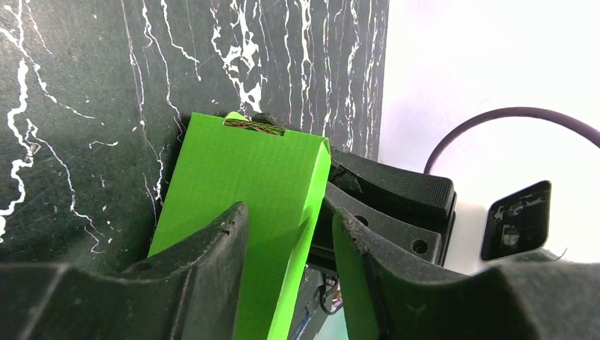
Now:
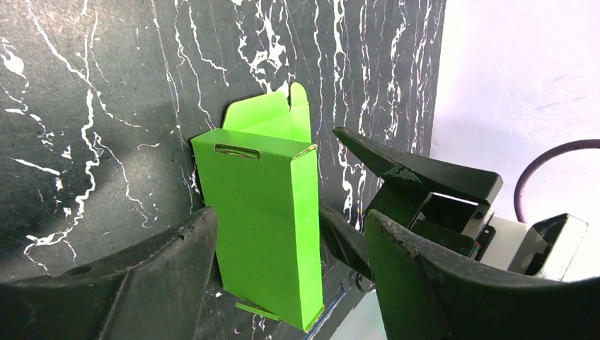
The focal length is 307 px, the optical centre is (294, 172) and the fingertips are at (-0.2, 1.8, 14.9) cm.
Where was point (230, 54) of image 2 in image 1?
[203, 44]
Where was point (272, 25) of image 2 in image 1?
[246, 19]
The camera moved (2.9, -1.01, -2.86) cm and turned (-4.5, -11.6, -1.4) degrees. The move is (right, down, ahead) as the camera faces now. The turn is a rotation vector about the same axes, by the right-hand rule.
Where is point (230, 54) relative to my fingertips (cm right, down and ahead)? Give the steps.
Same point in image 1: (203, 44)
Lens distortion: small
Without the rotation = (203, 44) rotated by (4.5, 11.6, 1.4) degrees = (269, 19)
Disparity in x = 269 − 230 = 39 px
Pixels from centre = 269 − 294 = -25 px
Depth = (focal length × move right − pixels from centre × move ahead) ÷ disparity = (307 × 2.9 − (-25) × (-2.86)) ÷ 39 = (890.3 − 71.5) ÷ 39 = 818.8 ÷ 39 = 21.0 cm
Right of the camera = (x − centre x) × depth ÷ focal length = (230 − 294) × 21.0 ÷ 307 = -4.4 cm
Down from the camera = (y − centre y) × depth ÷ focal length = (54 − 172) × 21.0 ÷ 307 = -8.1 cm
From the fingertips = (right, down, depth) − fingertips = (-4.4, -8.1, 21.0) − (-0.2, 1.8, 14.9) = (-4.2, -9.9, 6.1) cm
Between the fingers? no
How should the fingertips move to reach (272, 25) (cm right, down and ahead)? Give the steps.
Same point in image 1: (246, 19)
Lens distortion: small
Without the rotation = (246, 19) rotated by (4.5, 11.6, 1.4) degrees = (312, -11)
Disparity in x = 312 − 272 = 40 px
Pixels from centre = 312 − 294 = 18 px
Depth = (focal length × move right − pixels from centre × move ahead) ÷ disparity = (307 × 2.9 − 18 × (-2.86)) ÷ 40 = (890.3 − (-51.48)) ÷ 40 = 941.78 ÷ 40 = 23.5 cm
Right of the camera = (x − centre x) × depth ÷ focal length = (272 − 294) × 23.5 ÷ 307 = -1.7 cm
Down from the camera = (y − centre y) × depth ÷ focal length = (25 − 172) × 23.5 ÷ 307 = -11.3 cm
From the fingertips = (right, down, depth) − fingertips = (-1.7, -11.3, 23.5) − (-0.2, 1.8, 14.9) = (-1.5, -13.1, 8.6) cm
Between the fingers? no
